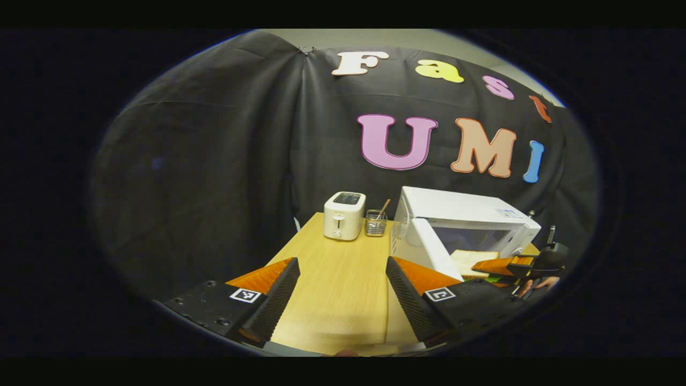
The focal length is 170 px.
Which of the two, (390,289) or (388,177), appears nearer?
(390,289)

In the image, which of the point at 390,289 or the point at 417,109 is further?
the point at 417,109

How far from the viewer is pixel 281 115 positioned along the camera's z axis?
0.609 meters

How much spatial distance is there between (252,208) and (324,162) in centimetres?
37.1

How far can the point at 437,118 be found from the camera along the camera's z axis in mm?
547

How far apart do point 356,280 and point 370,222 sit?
0.284 metres

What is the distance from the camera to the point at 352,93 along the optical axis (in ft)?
2.022

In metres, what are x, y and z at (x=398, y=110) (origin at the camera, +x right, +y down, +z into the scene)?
(0.225, -0.390, 0.588)

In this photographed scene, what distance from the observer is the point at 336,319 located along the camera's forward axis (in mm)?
264

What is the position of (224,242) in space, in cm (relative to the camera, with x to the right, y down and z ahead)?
(-38.2, 17.2, 43.7)

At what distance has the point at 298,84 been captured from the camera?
2.081ft

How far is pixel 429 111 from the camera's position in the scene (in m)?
0.549

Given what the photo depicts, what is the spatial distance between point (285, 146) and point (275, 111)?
181 mm

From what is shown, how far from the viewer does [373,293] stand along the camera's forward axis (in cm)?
34.8

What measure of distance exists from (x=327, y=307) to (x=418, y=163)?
0.638 meters

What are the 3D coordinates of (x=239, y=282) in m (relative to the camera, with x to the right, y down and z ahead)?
(-0.069, 0.066, 0.084)

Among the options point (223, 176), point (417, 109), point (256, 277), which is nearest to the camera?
point (256, 277)

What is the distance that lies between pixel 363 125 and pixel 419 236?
0.570 metres

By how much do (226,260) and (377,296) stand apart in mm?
483

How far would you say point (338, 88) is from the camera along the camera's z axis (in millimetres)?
621

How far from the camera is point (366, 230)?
631 millimetres

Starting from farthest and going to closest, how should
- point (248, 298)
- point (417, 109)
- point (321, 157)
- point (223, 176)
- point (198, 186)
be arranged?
1. point (321, 157)
2. point (417, 109)
3. point (223, 176)
4. point (198, 186)
5. point (248, 298)
